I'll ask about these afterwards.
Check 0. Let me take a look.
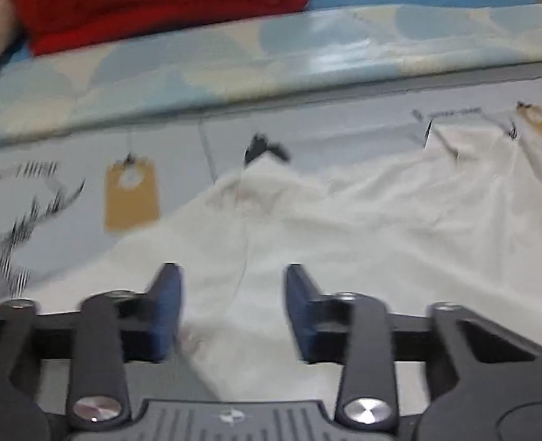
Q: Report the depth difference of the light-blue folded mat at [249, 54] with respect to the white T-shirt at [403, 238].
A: About 28.9 cm.
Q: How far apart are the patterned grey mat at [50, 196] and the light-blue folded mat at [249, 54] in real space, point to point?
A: It comes to 42.7 cm.
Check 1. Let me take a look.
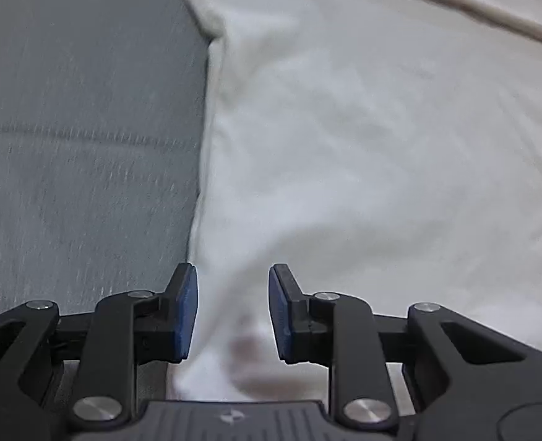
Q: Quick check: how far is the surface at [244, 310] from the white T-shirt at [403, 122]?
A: Roughly 16.9 cm.
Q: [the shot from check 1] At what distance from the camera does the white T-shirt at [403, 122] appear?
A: Maybe 29.6 cm.
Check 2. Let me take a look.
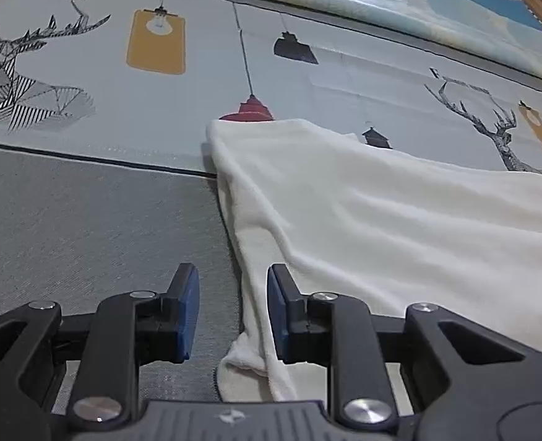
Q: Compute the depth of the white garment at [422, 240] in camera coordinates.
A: It's roughly 39.5 cm from the lens.
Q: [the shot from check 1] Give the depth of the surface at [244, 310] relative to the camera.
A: Close to 21.4 cm.
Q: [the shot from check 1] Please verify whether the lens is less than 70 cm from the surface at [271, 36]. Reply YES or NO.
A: YES.
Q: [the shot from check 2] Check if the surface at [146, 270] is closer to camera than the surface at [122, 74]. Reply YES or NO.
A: YES.
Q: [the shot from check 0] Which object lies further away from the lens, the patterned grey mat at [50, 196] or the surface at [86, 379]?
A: It's the patterned grey mat at [50, 196].
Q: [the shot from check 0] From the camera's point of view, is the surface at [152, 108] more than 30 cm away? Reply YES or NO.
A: YES.
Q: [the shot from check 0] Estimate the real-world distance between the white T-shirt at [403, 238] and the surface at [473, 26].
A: About 69.8 cm apart.
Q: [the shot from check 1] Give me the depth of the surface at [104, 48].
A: About 25.3 cm.
